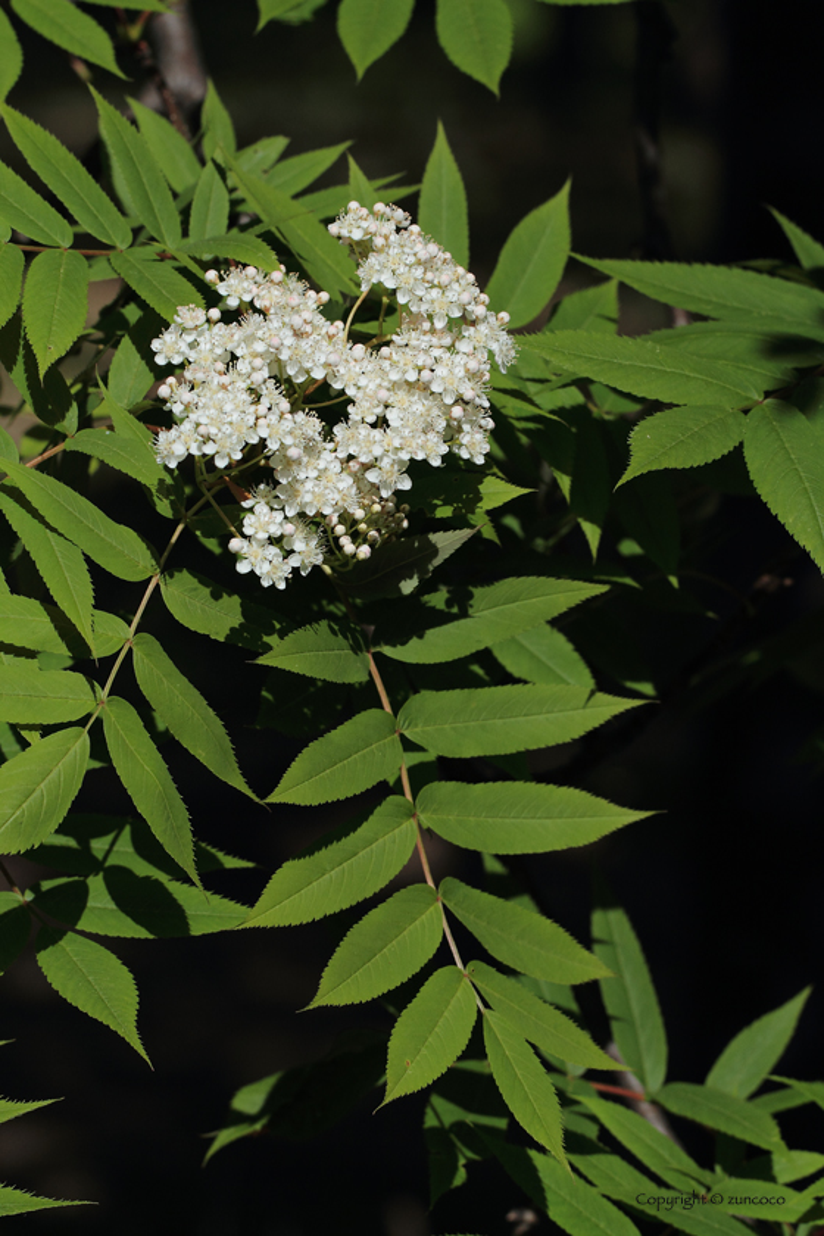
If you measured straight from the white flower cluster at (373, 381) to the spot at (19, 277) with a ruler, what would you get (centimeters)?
9.3cm
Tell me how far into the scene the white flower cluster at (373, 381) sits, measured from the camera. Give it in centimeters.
28.8cm
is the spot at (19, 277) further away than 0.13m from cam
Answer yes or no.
yes
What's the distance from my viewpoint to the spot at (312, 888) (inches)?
11.0in
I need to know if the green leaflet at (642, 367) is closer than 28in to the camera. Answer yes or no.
yes
